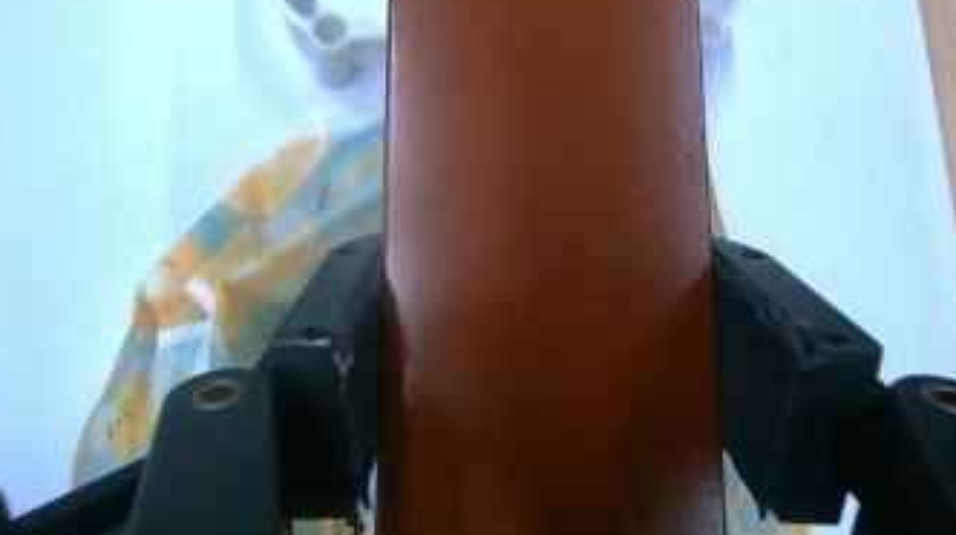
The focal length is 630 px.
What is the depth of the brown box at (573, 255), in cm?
8.4
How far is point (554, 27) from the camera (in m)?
0.086
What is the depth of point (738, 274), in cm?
8.2
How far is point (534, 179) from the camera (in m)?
0.084
